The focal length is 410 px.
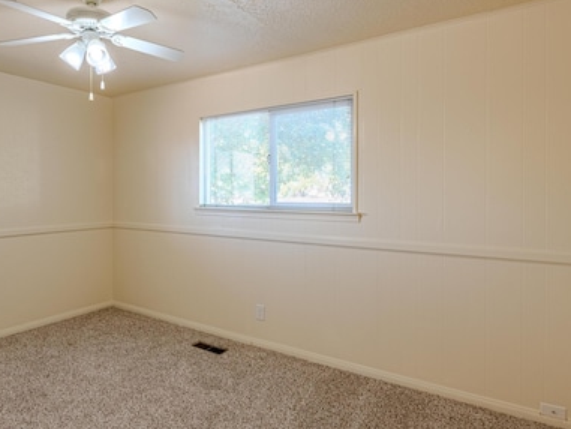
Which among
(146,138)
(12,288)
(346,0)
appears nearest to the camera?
(346,0)

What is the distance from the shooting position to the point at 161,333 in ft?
11.8

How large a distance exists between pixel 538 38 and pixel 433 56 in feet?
1.71

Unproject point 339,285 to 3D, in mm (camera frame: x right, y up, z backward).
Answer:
(366, -516, -3097)

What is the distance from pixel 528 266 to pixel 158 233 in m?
3.02

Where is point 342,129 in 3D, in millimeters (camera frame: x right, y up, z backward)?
(392, 626, -3079)

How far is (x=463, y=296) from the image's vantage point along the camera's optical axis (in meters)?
2.72

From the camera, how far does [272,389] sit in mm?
2713

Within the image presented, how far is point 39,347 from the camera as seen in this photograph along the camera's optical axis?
3.11m

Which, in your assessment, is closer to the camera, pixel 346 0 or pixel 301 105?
pixel 346 0

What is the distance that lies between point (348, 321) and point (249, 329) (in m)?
0.89

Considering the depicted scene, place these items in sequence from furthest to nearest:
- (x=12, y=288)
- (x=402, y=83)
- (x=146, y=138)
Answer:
1. (x=146, y=138)
2. (x=12, y=288)
3. (x=402, y=83)

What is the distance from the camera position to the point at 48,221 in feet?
12.0

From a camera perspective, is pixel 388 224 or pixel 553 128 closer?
pixel 553 128

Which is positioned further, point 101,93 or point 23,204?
point 101,93

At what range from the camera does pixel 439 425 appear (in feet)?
7.95

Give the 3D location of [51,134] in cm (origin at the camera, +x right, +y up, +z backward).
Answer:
(-229, 78, -364)

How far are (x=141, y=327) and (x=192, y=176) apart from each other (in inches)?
59.6

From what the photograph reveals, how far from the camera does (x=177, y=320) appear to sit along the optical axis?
3.88m

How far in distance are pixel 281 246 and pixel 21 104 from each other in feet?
8.79

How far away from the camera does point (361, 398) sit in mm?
2677

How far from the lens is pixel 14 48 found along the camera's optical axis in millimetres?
2695

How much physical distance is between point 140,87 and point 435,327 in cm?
332
